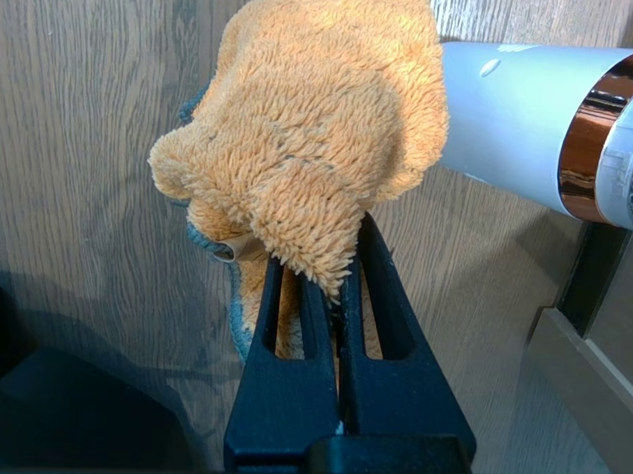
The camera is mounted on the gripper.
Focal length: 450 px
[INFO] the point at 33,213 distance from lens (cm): 42
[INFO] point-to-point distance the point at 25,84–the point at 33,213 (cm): 12
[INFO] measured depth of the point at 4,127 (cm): 38
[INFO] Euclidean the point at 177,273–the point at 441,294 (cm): 28
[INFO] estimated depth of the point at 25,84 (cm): 37
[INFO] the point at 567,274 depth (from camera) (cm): 48
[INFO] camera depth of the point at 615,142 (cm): 17
